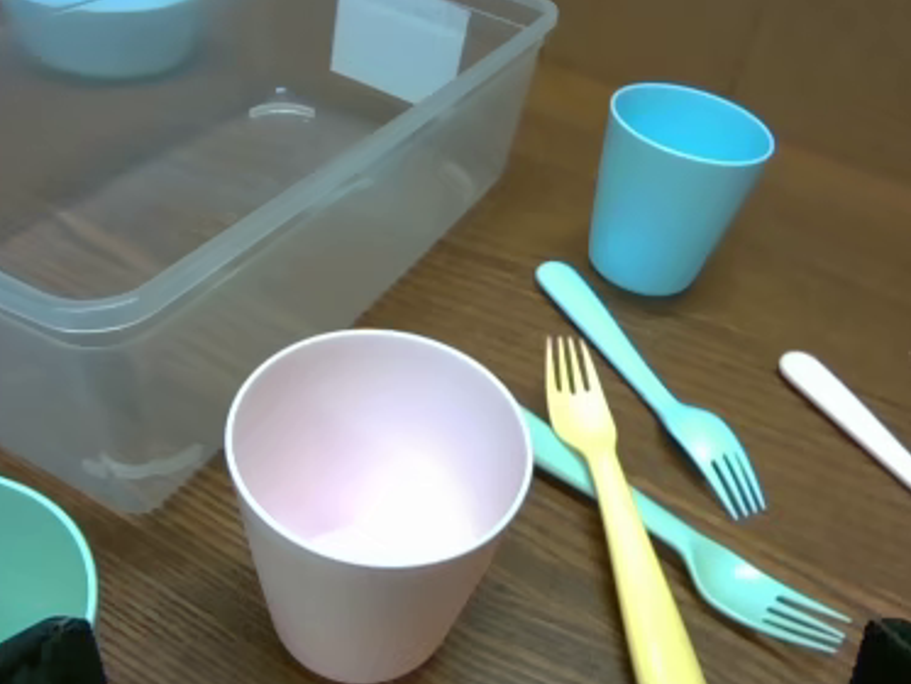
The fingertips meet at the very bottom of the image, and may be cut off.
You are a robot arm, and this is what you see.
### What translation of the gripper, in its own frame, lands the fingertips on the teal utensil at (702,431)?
Right 9.5 centimetres / down 8.2 centimetres / forward 21.1 centimetres

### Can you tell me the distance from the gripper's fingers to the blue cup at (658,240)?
Approximately 30.3 centimetres

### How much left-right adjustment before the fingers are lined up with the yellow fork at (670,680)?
Right 6.2 centimetres

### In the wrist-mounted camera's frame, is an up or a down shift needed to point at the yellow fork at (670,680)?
Down

